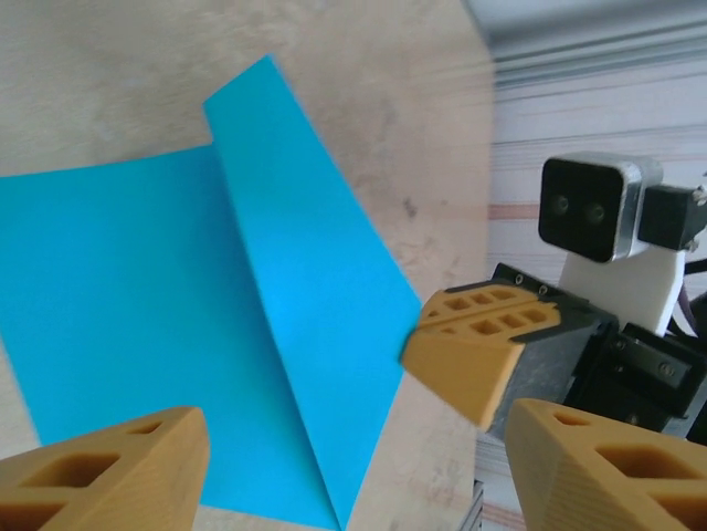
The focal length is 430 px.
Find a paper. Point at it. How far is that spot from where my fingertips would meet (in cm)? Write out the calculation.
Where the fingertips would meet: pixel (352, 420), depth ≈ 9.4 cm
Paper: pixel (136, 301), depth ≈ 15.9 cm
Forward = object depth - fingertip depth = 15.9 - 9.4 = 6.5 cm
Right of the fingertips ≈ -8.0 cm
Down from the fingertips ≈ -2.0 cm
Total distance = √(forward² + right² + down²) = √(6.5² + (-8.0)² + (-2.0)²) = 10.5 cm
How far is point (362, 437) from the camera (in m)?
0.170
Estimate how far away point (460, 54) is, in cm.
52.9
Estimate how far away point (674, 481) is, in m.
0.059
